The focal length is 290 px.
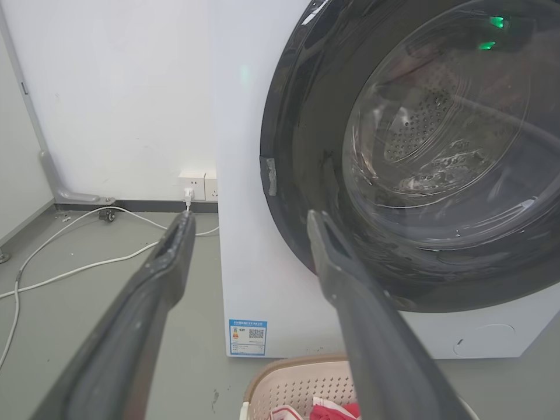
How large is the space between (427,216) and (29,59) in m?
1.152

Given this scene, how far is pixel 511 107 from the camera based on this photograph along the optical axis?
366 millimetres

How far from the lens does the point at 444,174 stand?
16.66 inches

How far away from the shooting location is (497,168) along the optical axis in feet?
1.362

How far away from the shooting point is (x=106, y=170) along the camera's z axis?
1.025 meters

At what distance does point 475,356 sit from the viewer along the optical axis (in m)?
0.625

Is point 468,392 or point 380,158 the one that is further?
point 468,392

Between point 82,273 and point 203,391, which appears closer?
point 203,391

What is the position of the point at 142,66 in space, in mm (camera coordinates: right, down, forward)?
(-424, -441, 832)

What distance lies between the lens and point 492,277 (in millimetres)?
418

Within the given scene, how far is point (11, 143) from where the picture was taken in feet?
2.653

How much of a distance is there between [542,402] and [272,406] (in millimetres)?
537

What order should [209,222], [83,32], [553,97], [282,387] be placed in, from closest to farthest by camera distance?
1. [553,97]
2. [282,387]
3. [83,32]
4. [209,222]

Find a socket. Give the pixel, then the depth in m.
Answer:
(199, 185), 1.058 m

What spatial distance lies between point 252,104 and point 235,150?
0.059 metres

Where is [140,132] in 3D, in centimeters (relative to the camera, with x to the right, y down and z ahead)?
(-48.6, -27.0, 95.7)

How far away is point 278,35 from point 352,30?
71mm

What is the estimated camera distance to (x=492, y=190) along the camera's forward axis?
1.388ft
